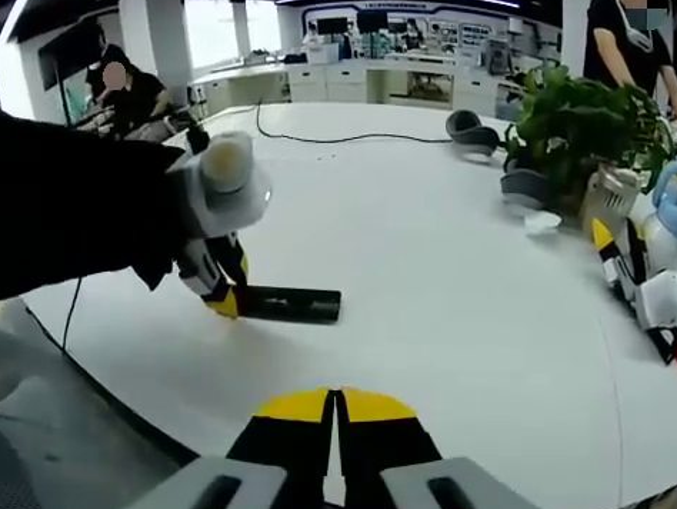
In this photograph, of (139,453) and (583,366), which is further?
(583,366)

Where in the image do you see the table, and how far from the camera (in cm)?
[453,282], 34.9 cm

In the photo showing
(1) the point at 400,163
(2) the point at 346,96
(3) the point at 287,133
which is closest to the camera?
(1) the point at 400,163

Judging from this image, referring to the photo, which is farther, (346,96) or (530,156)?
(346,96)

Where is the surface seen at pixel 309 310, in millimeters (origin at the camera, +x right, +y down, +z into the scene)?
(-31, 60, 317)

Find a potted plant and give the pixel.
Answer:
[582,126]

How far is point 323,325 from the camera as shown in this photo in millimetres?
314

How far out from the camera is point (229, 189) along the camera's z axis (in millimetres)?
196

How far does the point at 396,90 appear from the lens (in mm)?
3405

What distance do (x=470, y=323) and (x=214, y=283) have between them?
0.881 ft

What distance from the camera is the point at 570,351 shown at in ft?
0.829

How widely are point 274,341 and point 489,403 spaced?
22.3cm

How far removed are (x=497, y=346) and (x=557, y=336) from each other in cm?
8.5

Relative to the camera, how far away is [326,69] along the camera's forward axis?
234.1 cm

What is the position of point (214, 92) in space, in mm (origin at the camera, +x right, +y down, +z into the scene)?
(-1356, -1784, 2768)

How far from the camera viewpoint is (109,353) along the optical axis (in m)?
0.279

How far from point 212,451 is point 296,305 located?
0.177 m

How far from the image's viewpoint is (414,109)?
985mm

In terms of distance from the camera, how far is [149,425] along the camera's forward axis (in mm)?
219
